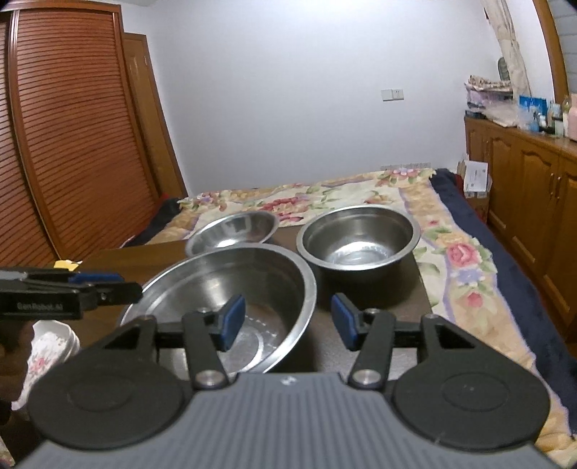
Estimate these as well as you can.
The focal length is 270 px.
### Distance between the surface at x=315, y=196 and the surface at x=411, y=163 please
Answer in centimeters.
About 107.9 centimeters

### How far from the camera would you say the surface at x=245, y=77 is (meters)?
About 1.774 meters

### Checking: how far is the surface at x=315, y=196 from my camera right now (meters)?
About 1.232 meters

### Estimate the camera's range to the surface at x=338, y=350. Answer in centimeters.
About 19.2 centimeters

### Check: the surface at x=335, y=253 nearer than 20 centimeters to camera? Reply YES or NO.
NO

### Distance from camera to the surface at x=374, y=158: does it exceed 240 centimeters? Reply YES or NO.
NO

